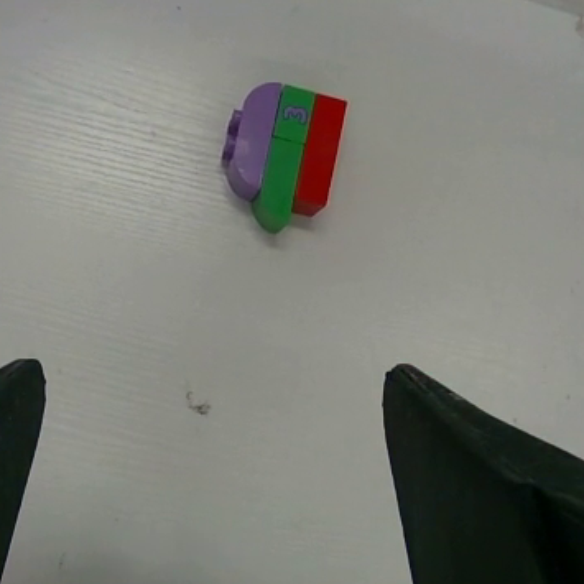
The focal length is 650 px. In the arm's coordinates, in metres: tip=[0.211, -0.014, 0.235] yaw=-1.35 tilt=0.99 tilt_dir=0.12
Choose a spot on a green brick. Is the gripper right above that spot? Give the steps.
Green brick: pixel (295, 102)
Spot straight below the gripper: (164, 369)
Offset right in the image ≈ 0.068 m
Offset up in the image ≈ 0.149 m
Image right, in the arm's axes = (cos(yaw), sin(yaw)) = (cos(-1.35), sin(-1.35)) = (0.219, -0.976)
Image up, in the arm's axes = (-sin(yaw), cos(yaw)) = (0.976, 0.219)
Move = offset right * image right + offset up * image up = 0.068 * (0.219, -0.976) + 0.149 * (0.976, 0.219) = (0.160, -0.034) m
Goal = tip + move = (0.211, -0.014) + (0.160, -0.034) = (0.371, -0.048) m
Distance to move = sqrt(0.160^2 + (-0.034)^2) = 0.164 m
Lined up (within 0.02 m)? 0.164 >= 0.02, so no
